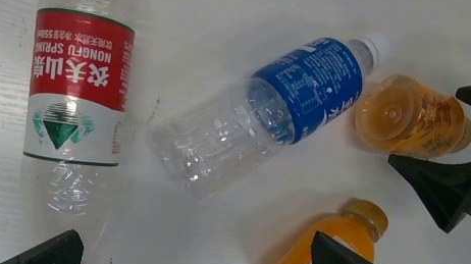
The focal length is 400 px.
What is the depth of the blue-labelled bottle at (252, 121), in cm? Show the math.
Physical size ≈ 20.5 cm
Edge pixels: (167, 169), (387, 47)
Apparent size = √((387 - 167)² + (169 - 47)²) = 252 px
Distance from the camera = focal length · physical size / apparent size = 400 · 20.5 / 252 = 32.5 cm
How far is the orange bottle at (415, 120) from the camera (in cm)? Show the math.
Physical size ≈ 5.5 cm
Edge pixels: (400, 153), (430, 88)
Apparent size = √((430 - 400)² + (153 - 88)²) = 72 px
Distance from the camera = focal length · physical size / apparent size = 400 · 5.5 / 72 = 30.6 cm
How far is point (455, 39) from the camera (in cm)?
39.6
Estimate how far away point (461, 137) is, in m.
0.344
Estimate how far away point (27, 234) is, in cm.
30.1
